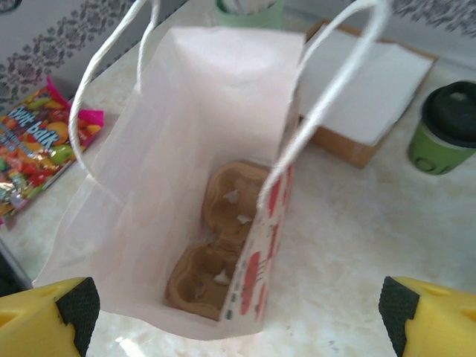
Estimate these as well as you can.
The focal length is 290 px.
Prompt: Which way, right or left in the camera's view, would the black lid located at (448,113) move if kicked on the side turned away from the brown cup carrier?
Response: Left

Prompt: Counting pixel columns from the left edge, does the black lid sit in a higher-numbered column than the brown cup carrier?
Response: Yes

